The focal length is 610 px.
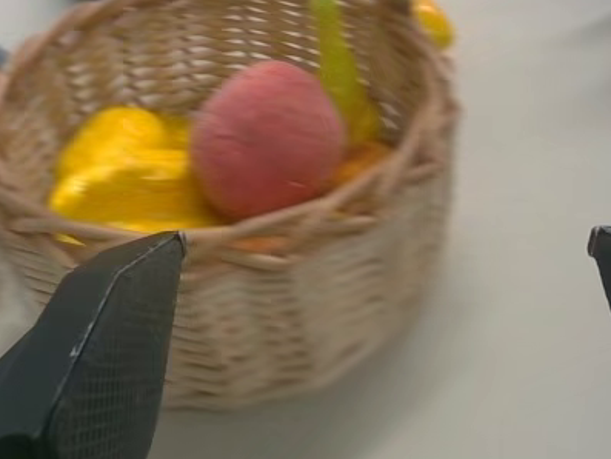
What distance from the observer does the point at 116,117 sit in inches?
12.44

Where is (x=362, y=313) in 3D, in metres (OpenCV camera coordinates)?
(0.021, 0.031, 0.230)

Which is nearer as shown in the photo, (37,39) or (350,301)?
(350,301)

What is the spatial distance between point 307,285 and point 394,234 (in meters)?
0.037

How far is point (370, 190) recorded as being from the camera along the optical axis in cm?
19.5

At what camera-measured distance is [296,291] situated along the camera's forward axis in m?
0.203

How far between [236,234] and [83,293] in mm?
113

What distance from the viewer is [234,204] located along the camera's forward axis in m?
0.244

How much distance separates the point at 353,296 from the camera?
8.67 inches

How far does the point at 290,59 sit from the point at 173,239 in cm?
25.0

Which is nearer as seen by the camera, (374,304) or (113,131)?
(374,304)

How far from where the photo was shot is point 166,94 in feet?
1.122

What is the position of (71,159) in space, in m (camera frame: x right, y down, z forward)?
(-0.112, -0.034, 0.291)

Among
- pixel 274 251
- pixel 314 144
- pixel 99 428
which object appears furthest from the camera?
pixel 314 144

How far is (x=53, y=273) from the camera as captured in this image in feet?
0.648

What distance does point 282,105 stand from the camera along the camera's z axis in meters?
0.238

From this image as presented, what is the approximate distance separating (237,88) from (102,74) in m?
0.116

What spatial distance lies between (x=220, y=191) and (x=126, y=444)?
17.3 centimetres

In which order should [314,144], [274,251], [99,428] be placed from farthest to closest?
1. [314,144]
2. [274,251]
3. [99,428]

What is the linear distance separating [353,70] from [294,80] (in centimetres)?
4.3

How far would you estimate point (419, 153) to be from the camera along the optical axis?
21.5cm

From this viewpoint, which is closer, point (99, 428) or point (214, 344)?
point (99, 428)

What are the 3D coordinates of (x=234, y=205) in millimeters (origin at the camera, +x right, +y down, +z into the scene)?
(-28, -10, 245)
